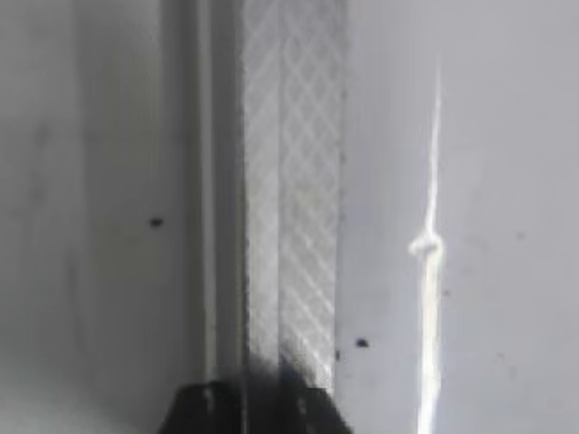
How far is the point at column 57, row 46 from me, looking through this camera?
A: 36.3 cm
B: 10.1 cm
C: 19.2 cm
B
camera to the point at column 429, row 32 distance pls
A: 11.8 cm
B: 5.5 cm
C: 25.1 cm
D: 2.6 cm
A
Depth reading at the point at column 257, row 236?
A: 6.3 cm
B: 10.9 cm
B
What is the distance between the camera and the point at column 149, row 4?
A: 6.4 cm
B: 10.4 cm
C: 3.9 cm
B
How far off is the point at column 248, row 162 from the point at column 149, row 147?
1.3 cm.
